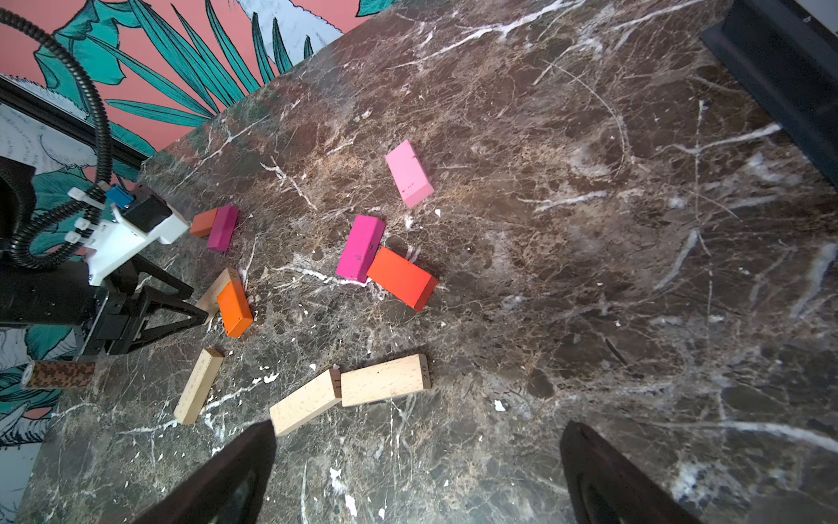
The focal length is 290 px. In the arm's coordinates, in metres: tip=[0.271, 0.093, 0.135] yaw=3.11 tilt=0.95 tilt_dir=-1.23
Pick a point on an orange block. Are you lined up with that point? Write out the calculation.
Orange block: at (394, 274)
Going straight down, the gripper lands at: (500, 419)
Offset right in the picture ≈ -0.076 m
Offset up in the picture ≈ 0.105 m
Picture right, in the arm's axes = (cos(yaw), sin(yaw)) = (cos(3.11), sin(3.11)) = (-1.000, 0.032)
Picture up, in the arm's axes = (-sin(yaw), cos(yaw)) = (-0.032, -1.000)
Move = offset right × picture right + offset up × picture up = -0.076 × (-1.000, 0.032) + 0.105 × (-0.032, -1.000) = (0.073, -0.107) m
Target = tip + move = (0.271, 0.093) + (0.073, -0.107) = (0.344, -0.014) m
Distance to move = √(0.073² + (-0.107)²) = 0.130 m
Lined up (within 0.02 m)? 0.130 ≥ 0.02, so no
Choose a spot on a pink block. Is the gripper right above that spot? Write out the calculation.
Pink block: at (408, 175)
Going straight down, the gripper lands at: (500, 419)
Offset right in the picture ≈ -0.061 m
Offset up in the picture ≈ 0.195 m
Picture right, in the arm's axes = (cos(yaw), sin(yaw)) = (cos(3.11), sin(3.11)) = (-1.000, 0.032)
Picture up, in the arm's axes = (-sin(yaw), cos(yaw)) = (-0.032, -1.000)
Move = offset right × picture right + offset up × picture up = -0.061 × (-1.000, 0.032) + 0.195 × (-0.032, -1.000) = (0.055, -0.197) m
Target = tip + move = (0.271, 0.093) + (0.055, -0.197) = (0.326, -0.104) m
Distance to move = √(0.055² + (-0.197)²) = 0.205 m
Lined up (within 0.02 m)? 0.205 ≥ 0.02, so no
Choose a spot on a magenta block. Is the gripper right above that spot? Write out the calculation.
Magenta block: at (228, 213)
Going straight down, the gripper lands at: (500, 419)
Offset right in the picture ≈ -0.350 m
Offset up in the picture ≈ 0.237 m
Picture right, in the arm's axes = (cos(yaw), sin(yaw)) = (cos(3.11), sin(3.11)) = (-1.000, 0.032)
Picture up, in the arm's axes = (-sin(yaw), cos(yaw)) = (-0.032, -1.000)
Move = offset right × picture right + offset up × picture up = -0.350 × (-1.000, 0.032) + 0.237 × (-0.032, -1.000) = (0.342, -0.248) m
Target = tip + move = (0.271, 0.093) + (0.342, -0.248) = (0.613, -0.155) m
Distance to move = √(0.342² + (-0.248)²) = 0.422 m
Lined up (within 0.02 m)? 0.422 ≥ 0.02, so no
